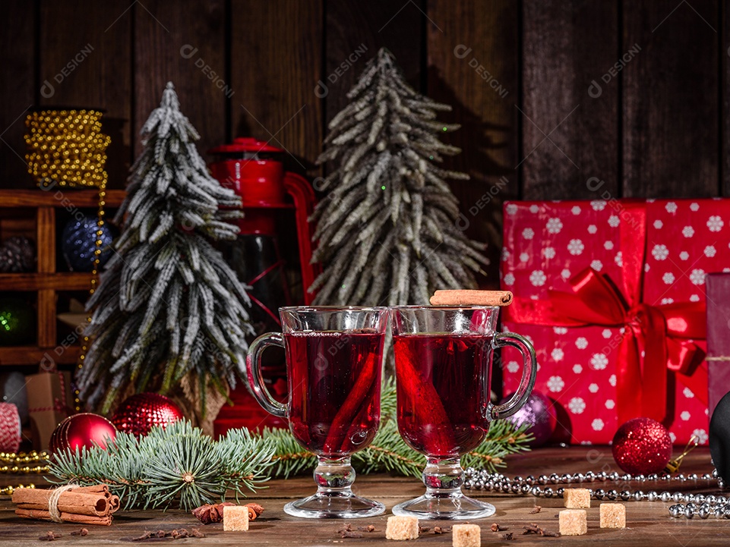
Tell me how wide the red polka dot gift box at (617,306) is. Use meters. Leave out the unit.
0.211

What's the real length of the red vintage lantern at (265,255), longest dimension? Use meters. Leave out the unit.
0.253

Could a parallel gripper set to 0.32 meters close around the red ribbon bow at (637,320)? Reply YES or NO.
YES

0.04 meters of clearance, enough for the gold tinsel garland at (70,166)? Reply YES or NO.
NO

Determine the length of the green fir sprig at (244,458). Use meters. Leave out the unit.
0.340

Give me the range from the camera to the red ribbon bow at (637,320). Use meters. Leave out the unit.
1.142

